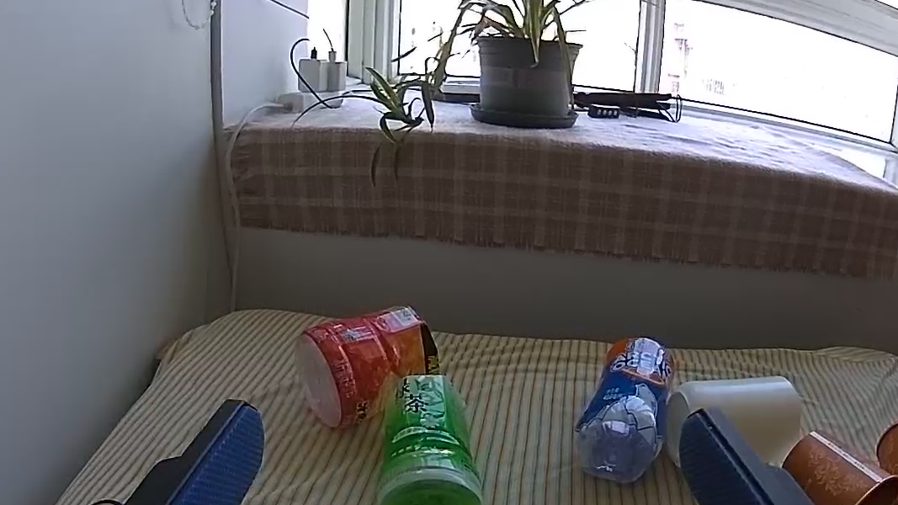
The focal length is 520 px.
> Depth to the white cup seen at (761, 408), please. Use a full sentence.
The white cup seen at (761, 408) sits 325 mm from the camera.
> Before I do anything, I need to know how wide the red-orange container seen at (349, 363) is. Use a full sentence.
The width of the red-orange container seen at (349, 363) is 100 mm.
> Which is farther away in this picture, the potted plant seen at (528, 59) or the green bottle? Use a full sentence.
Between the potted plant seen at (528, 59) and the green bottle, the more distant from the lens is the potted plant.
